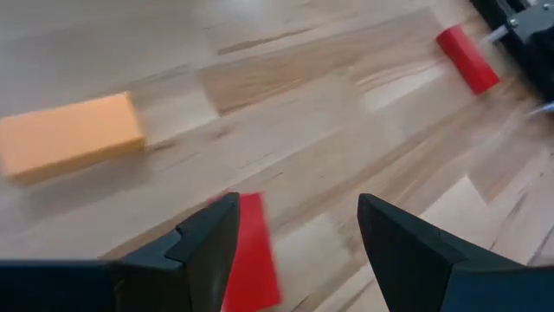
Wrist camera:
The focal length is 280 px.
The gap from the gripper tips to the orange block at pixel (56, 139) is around 12.2 cm.
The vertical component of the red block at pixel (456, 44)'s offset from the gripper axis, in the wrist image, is 6.8 cm up.
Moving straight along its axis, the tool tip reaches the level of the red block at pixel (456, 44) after 21.4 cm.
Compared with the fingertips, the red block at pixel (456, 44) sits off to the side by 17.3 cm to the right.
